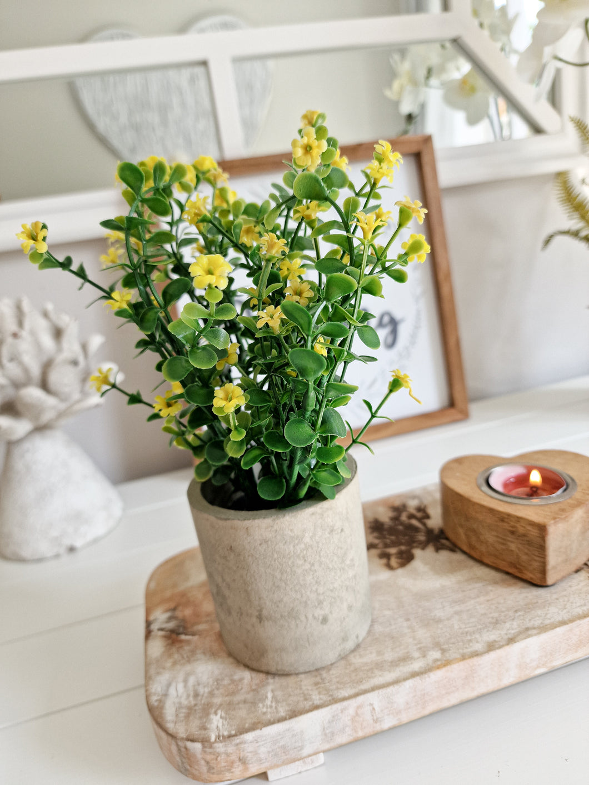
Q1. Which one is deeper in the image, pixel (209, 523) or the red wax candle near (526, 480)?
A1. The red wax candle near (526, 480).

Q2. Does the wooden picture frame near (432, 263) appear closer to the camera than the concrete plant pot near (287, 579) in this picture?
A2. No.

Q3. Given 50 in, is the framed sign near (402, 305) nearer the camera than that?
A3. Yes.

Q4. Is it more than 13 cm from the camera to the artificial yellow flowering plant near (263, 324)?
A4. Yes.

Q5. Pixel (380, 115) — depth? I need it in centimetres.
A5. 57.9 cm.

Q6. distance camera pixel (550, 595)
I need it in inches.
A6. 14.7 in.

